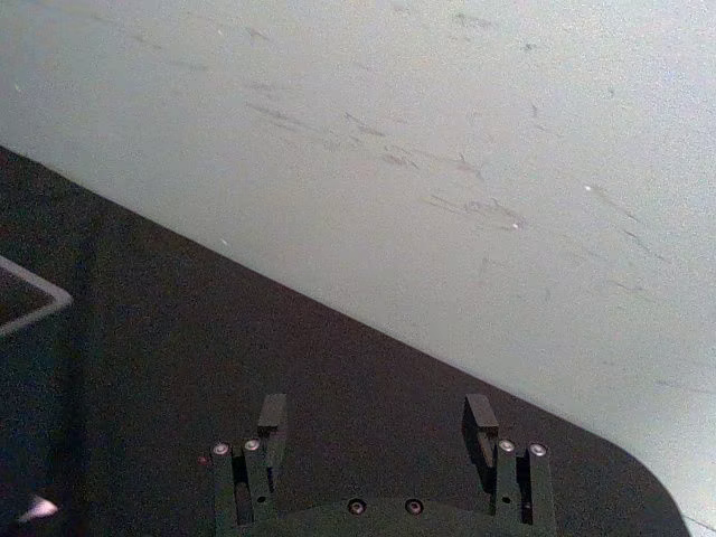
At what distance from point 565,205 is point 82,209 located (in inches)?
18.20

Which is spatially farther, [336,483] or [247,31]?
[247,31]

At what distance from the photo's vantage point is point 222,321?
37.5cm

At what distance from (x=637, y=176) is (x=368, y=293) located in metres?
0.25

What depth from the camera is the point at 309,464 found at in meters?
0.29

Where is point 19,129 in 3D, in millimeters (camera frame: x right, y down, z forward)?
(-384, -160, 499)

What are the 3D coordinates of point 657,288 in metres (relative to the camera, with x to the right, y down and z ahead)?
(0.254, 0.016, 0.366)

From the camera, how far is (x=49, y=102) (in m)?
0.47

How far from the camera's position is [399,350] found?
42.5 centimetres

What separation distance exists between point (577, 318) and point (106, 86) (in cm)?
51.4

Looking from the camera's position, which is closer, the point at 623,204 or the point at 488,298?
the point at 623,204

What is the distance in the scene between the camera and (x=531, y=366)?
42.2 cm

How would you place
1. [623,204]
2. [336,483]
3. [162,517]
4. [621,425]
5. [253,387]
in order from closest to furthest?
[162,517] < [336,483] < [253,387] < [623,204] < [621,425]

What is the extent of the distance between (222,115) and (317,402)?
283mm

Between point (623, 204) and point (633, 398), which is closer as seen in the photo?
point (623, 204)

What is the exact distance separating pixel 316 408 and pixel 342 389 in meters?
0.03

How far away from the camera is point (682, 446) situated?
408mm

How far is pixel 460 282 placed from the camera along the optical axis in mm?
413

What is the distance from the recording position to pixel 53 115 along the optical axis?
47.9cm

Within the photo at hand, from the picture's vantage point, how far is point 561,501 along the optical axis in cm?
33.4

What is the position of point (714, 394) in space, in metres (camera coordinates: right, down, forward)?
(0.315, 0.110, 0.383)

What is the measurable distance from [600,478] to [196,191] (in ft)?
1.52

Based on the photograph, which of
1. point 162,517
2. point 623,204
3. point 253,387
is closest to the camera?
point 162,517
